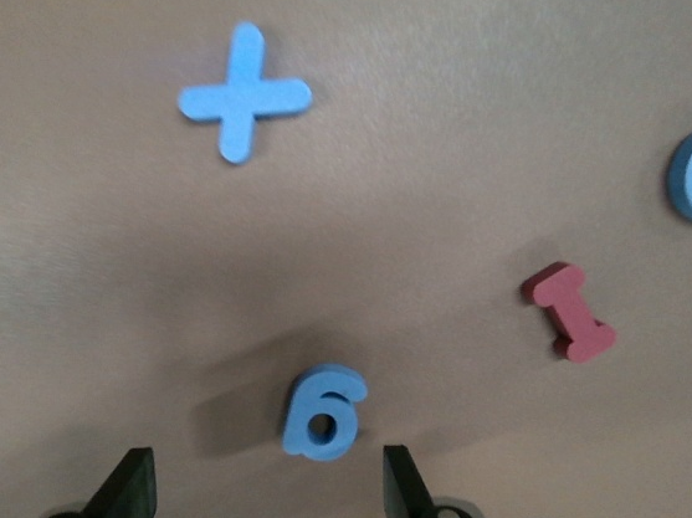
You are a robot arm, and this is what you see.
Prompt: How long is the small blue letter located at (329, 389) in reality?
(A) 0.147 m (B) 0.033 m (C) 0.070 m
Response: (B)

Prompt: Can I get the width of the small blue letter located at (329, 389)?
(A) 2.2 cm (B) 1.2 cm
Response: (A)

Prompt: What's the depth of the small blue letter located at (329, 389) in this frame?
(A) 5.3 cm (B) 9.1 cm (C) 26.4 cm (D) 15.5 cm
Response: (D)

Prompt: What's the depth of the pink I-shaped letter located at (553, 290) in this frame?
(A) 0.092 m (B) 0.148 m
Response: (B)

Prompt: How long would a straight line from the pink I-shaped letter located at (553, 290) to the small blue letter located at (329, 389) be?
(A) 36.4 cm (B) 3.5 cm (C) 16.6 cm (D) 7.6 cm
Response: (D)

